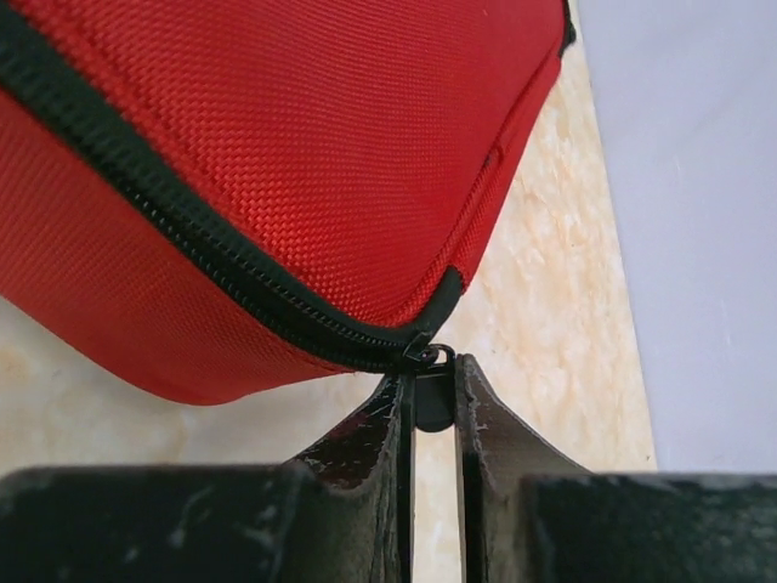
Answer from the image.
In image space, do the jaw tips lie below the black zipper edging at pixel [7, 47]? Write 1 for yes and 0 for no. 1
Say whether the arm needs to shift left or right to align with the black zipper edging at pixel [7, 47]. left
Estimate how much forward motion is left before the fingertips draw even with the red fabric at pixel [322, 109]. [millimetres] 23 millimetres
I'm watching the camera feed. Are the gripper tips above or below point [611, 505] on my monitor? above
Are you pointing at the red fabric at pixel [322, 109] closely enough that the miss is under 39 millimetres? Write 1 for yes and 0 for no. 0
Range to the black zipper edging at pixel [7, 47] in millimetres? 75 millimetres
